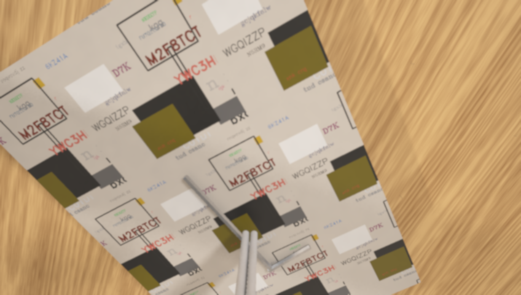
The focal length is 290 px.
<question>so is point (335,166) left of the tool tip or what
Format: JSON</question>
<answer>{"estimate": false}</answer>
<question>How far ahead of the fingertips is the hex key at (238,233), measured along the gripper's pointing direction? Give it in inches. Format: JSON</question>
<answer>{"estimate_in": 0.3}</answer>
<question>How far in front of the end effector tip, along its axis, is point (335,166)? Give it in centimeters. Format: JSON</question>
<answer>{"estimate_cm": 0.8}</answer>
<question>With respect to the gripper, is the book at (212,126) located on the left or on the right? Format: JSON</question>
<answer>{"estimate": "left"}</answer>
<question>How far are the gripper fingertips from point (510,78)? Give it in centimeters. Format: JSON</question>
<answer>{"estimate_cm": 18.1}</answer>
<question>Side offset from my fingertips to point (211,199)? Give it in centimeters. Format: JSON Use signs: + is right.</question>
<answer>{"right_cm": -2.1}</answer>
